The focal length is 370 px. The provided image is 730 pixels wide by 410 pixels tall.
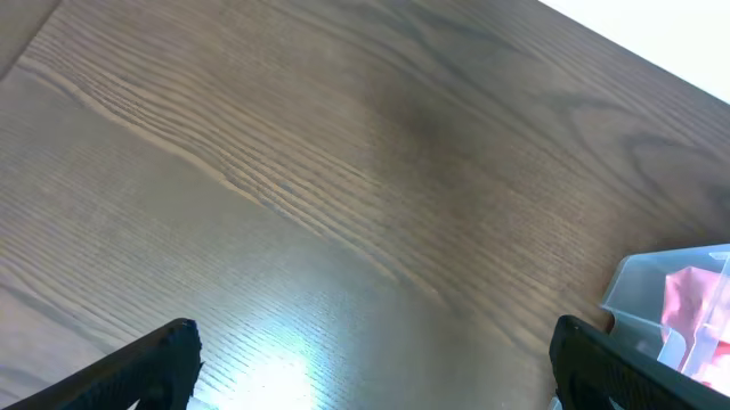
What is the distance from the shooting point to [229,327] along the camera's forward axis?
35.7 centimetres

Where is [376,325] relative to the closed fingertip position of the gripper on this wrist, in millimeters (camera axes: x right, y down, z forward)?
(12, 85, 272)

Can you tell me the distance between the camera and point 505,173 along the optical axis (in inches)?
15.57

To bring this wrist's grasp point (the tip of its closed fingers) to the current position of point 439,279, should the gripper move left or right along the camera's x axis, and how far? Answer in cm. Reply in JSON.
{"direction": "right", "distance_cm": 7.6}

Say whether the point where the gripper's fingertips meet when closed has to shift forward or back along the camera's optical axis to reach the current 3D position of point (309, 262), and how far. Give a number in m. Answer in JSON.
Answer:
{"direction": "forward", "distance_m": 0.274}

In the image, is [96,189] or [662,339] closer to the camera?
[662,339]

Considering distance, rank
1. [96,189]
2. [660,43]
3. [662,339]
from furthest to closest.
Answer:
[660,43] > [96,189] > [662,339]

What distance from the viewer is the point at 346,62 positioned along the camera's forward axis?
39.7 centimetres

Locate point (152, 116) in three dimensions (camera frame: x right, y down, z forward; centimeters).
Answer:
(-21.8, -9.1, 37.5)

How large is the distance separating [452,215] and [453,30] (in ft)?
0.68

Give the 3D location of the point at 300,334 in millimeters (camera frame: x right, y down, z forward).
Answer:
(-64, 126, 361)

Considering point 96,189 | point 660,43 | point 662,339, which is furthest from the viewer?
point 660,43

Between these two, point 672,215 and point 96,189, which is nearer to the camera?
point 96,189

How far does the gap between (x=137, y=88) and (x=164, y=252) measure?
0.17 meters

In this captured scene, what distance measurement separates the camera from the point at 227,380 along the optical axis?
351 mm

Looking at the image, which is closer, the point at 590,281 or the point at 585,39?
the point at 590,281

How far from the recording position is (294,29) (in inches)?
15.64

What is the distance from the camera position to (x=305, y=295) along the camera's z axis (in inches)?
14.39

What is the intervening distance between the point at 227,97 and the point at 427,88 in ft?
0.69

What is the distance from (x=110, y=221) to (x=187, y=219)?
0.245 ft

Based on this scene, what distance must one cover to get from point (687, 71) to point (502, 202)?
0.27 m

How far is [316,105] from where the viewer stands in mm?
389

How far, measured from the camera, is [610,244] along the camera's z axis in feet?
1.30

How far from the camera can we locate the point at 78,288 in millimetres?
351

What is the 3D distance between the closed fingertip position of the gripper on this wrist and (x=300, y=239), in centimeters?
28.4

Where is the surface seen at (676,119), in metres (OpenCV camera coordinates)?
(0.354, -0.099, 0.417)

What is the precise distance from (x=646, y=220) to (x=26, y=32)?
0.68 meters
